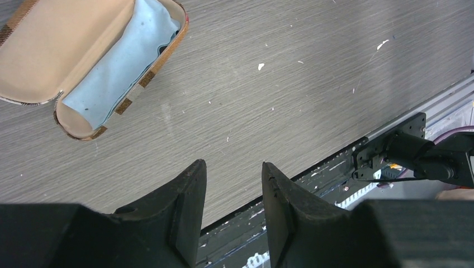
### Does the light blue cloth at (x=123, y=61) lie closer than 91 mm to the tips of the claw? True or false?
False

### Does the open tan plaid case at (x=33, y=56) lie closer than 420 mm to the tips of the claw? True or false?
True

